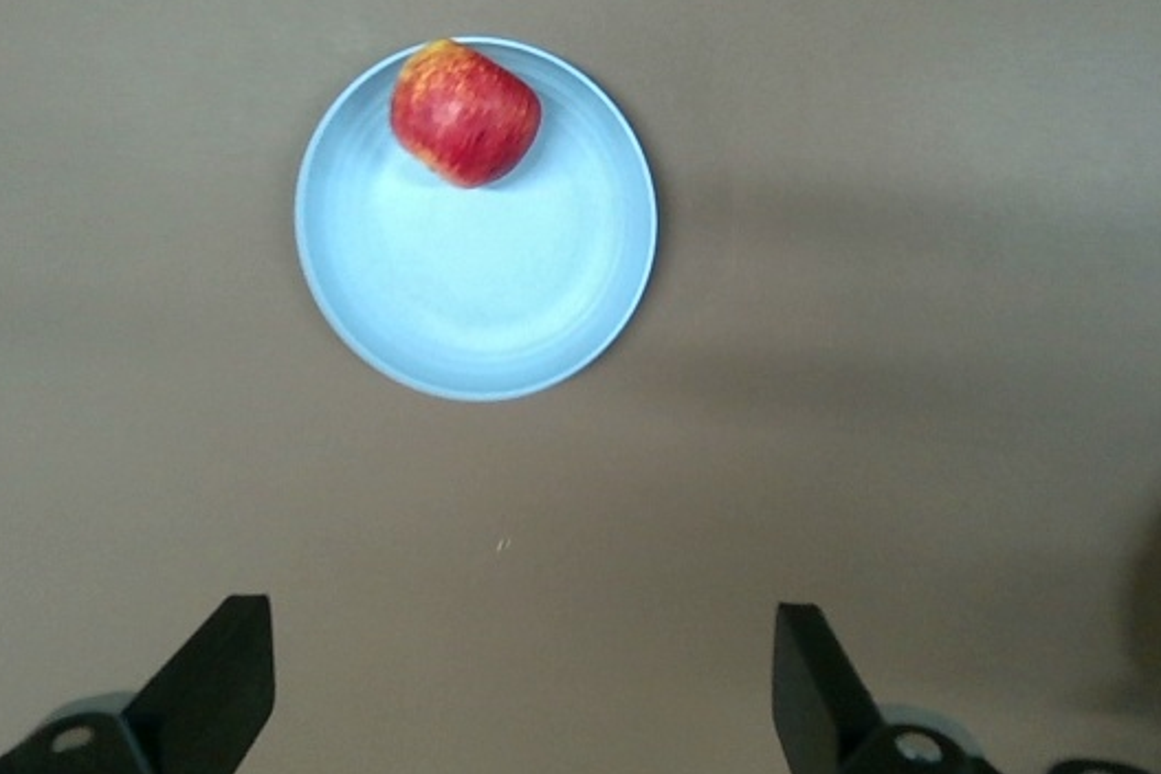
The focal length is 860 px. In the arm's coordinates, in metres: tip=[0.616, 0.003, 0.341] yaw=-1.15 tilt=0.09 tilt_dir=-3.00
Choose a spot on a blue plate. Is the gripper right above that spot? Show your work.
Blue plate: at (487, 293)
Where the gripper would land: (575, 336)
Error right in the image ≈ -0.051 m
Error up in the image ≈ 0.025 m
Image right, in the arm's axes = (cos(yaw), sin(yaw)) = (cos(-1.15), sin(-1.15)) = (0.408, -0.913)
Image up, in the arm's axes = (-sin(yaw), cos(yaw)) = (0.913, 0.408)
Move = error right × image right + error up × image up = -0.051 × (0.408, -0.913) + 0.025 × (0.913, 0.408) = (0.002, 0.057) m
Goal = tip + move = (0.616, 0.003) + (0.002, 0.057) = (0.618, 0.060) m
Distance to move = √(0.002² + 0.057²) = 0.057 m
Lined up (within 0.02 m)? 0.057 ≥ 0.02, so no
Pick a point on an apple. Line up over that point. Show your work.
Apple: at (467, 117)
Where the gripper would land: (575, 336)
Error right in the image ≈ -0.049 m
Error up in the image ≈ 0.119 m
Image right, in the arm's axes = (cos(yaw), sin(yaw)) = (cos(-1.15), sin(-1.15)) = (0.408, -0.913)
Image up, in the arm's axes = (-sin(yaw), cos(yaw)) = (0.913, 0.408)
Move = error right × image right + error up × image up = -0.049 × (0.408, -0.913) + 0.119 × (0.913, 0.408) = (0.089, 0.093) m
Goal = tip + move = (0.616, 0.003) + (0.089, 0.093) = (0.705, 0.096) m
Distance to move = √(0.089² + 0.093²) = 0.129 m
Lined up already (within 0.02 m)? 0.129 ≥ 0.02, so no
